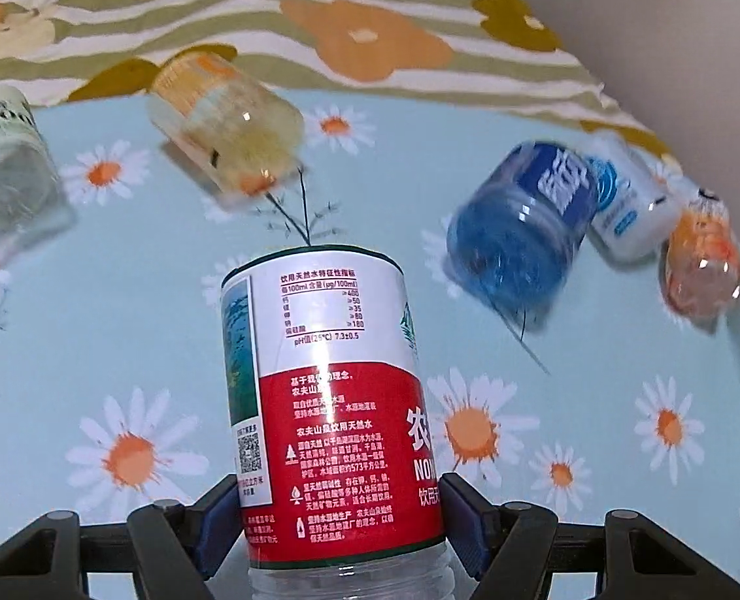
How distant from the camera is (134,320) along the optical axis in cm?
21.0

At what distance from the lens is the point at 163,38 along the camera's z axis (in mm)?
666

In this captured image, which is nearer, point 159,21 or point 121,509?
point 121,509

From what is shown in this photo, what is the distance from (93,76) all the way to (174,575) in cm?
78.9

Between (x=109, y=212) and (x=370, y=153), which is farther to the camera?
(x=370, y=153)

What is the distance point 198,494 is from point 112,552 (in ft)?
0.312

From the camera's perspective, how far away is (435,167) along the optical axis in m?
0.320

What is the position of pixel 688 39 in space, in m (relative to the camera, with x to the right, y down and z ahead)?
(0.605, -0.527, 0.688)

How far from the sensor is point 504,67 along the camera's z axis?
751 millimetres

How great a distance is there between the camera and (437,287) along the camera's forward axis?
0.268 metres

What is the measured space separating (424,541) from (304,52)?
0.703 metres

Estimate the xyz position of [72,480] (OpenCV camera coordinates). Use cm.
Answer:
(-12.3, 7.1, 16.4)

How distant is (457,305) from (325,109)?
0.580 ft

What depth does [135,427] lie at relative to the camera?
0.182 m

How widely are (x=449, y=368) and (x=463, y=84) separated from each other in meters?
0.596

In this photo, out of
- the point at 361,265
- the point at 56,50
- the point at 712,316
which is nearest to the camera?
the point at 361,265

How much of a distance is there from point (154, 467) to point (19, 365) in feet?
0.289

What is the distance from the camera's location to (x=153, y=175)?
0.266 metres

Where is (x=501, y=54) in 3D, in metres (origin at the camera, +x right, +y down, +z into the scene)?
(0.237, -0.449, 0.778)

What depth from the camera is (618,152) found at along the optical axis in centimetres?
29.7

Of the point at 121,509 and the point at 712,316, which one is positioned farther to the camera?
the point at 712,316

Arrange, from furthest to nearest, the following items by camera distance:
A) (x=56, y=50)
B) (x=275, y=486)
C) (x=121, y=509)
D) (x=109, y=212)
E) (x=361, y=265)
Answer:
(x=56, y=50) → (x=109, y=212) → (x=121, y=509) → (x=361, y=265) → (x=275, y=486)

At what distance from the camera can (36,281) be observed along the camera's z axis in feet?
0.695
